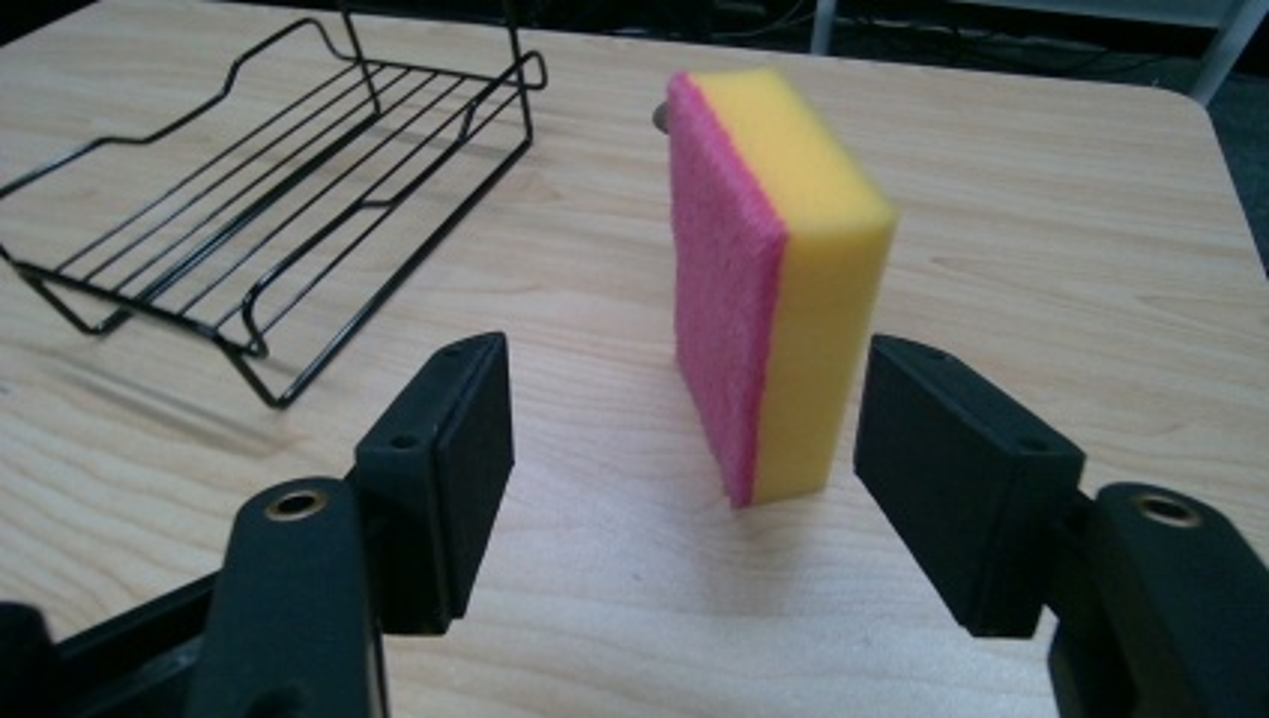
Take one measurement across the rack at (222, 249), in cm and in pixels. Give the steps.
Real span: about 28.1 cm
Opposite edges: (85, 330), (543, 70)
Span in the image = sqrt((543 - 85)^2 + (330 - 70)^2) = 527 px
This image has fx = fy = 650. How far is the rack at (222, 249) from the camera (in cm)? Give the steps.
Distance = focal length * real span / span in the image = 650 * 28.1 / 527 = 34.7 cm
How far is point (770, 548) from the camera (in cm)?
19.6
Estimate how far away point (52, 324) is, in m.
0.287
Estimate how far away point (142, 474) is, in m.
0.231
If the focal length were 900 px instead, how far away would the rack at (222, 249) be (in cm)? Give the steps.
Distance = focal length * real span / span in the image = 900 * 28.1 / 527 = 48.0 cm
